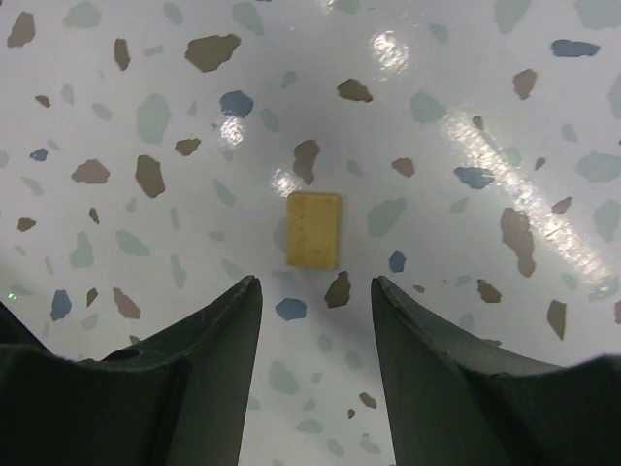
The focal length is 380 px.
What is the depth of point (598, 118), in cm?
14.6
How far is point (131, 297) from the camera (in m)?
0.207
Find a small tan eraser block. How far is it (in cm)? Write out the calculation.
Position in the image: (313, 213)
Edge pixels: (313, 193), (313, 267)
Apparent span = 267 - 193 = 74 px
Physical span ≈ 3.2 cm
Depth = focal length * physical span / apparent span = 380 * 3.2 / 74 = 16.4 cm
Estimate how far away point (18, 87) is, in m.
0.193
